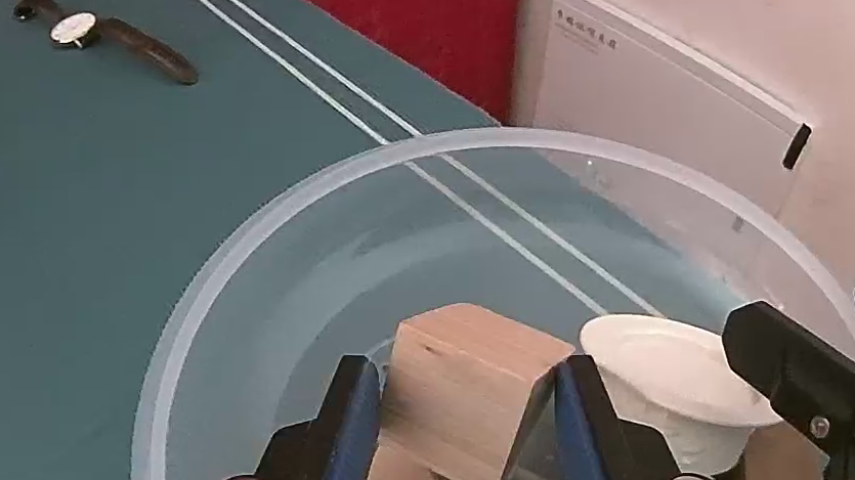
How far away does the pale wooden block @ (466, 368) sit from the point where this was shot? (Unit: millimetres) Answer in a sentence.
Measured from the camera, the pale wooden block @ (466, 368) is 113 millimeters away.
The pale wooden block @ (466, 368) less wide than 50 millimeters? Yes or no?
yes
